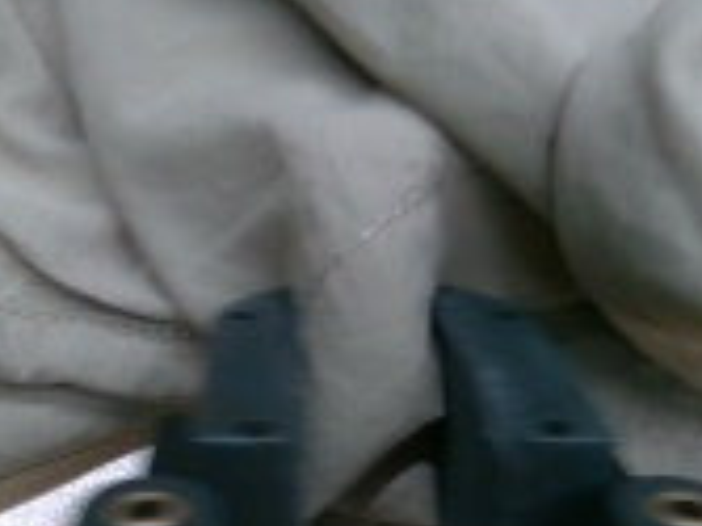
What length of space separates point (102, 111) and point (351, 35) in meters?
0.034

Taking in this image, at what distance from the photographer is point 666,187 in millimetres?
99

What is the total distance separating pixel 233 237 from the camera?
0.111 metres

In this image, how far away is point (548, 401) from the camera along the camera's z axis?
0.269 feet

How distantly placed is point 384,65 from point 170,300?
39 mm

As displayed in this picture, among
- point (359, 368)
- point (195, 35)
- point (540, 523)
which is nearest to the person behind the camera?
point (540, 523)

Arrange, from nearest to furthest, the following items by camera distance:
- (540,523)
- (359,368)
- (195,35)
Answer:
(540,523) < (359,368) < (195,35)

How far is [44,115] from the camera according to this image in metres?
0.130

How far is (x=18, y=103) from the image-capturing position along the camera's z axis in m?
0.131

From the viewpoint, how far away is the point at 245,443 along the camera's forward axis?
7.3cm

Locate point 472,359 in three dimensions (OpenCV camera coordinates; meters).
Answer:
(0.012, 0.009, 0.089)

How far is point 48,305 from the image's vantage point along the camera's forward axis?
10.3 cm

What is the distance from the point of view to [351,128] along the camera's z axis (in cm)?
11.3

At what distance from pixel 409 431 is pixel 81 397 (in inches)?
1.39

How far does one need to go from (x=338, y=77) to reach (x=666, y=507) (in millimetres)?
75

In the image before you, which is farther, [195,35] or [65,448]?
[195,35]

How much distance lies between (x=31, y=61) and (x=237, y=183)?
0.046 meters

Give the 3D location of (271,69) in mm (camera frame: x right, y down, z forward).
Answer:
(-11, -27, 128)

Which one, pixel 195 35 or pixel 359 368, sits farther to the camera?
pixel 195 35

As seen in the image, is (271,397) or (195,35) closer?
(271,397)

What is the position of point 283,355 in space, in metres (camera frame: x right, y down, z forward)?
(-0.007, 0.009, 0.089)

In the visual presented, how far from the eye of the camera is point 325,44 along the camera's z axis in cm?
13.2
